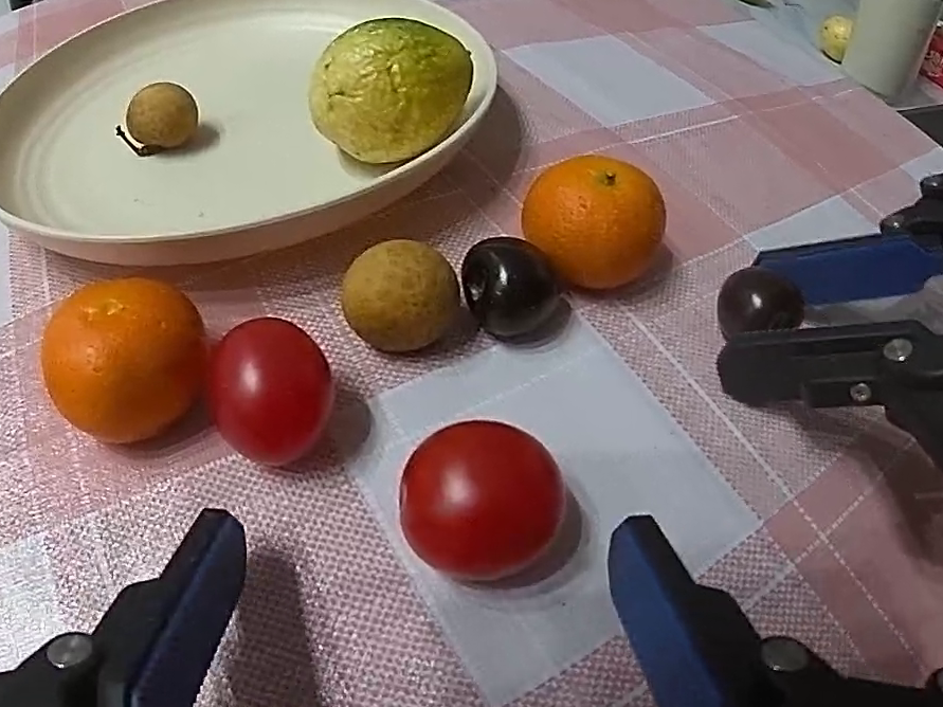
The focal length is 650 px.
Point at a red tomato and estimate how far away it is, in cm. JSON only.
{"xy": [482, 500], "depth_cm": 11.0}
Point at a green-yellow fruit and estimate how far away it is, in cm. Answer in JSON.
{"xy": [390, 91], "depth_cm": 17.6}
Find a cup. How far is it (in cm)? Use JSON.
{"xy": [890, 26], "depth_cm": 46.6}
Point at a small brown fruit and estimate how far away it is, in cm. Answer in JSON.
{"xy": [161, 114], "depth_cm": 19.9}
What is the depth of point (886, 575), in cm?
12.2
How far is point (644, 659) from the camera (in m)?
0.091
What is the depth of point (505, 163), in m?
0.220
